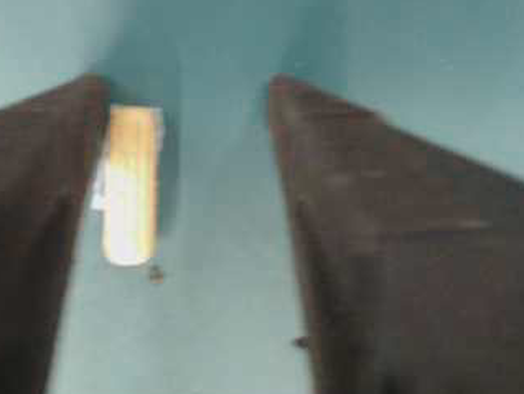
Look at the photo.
> Guess the length of the rod. In mm, please.
23 millimetres
> The rod is how far from the camera? In mm, please.
153 millimetres
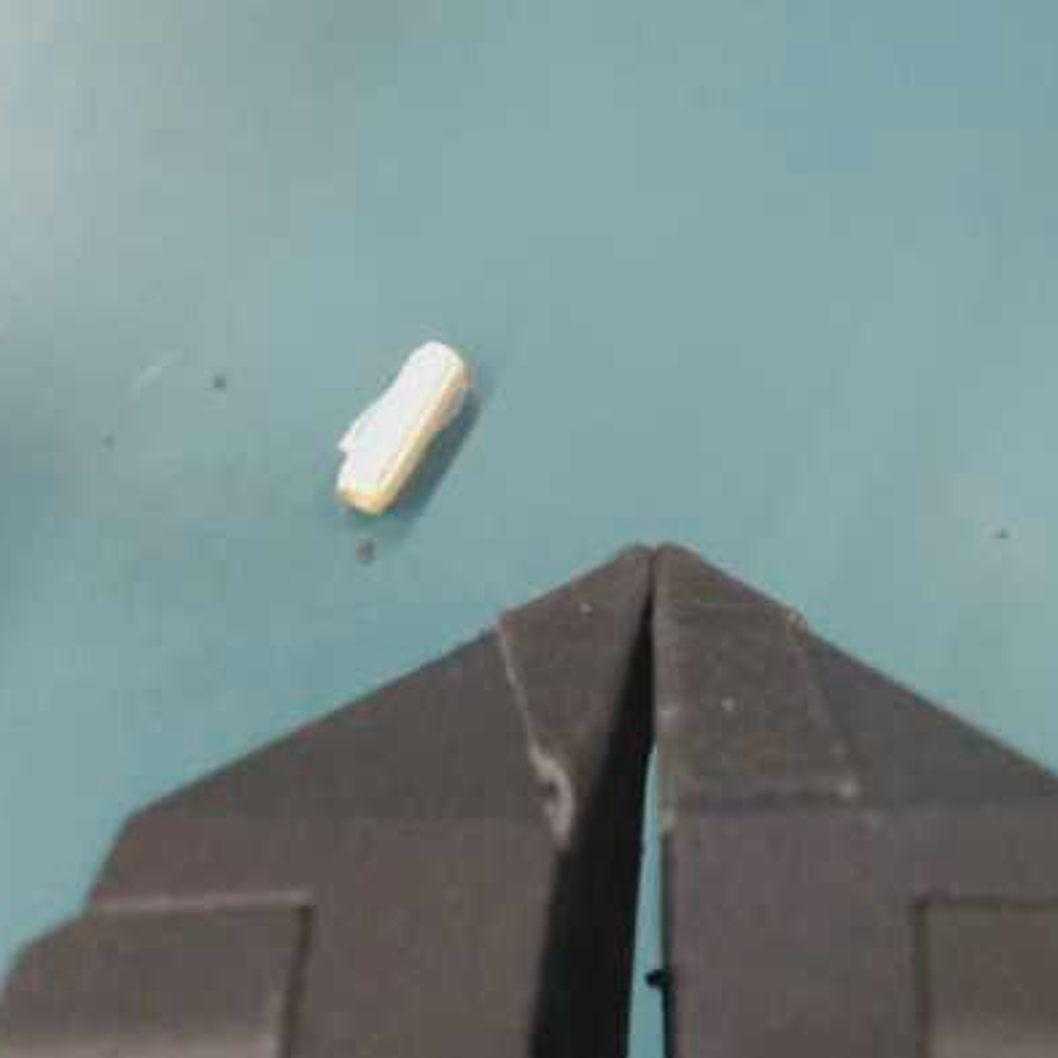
> The rod is how far from the camera? In mm, please.
223 millimetres
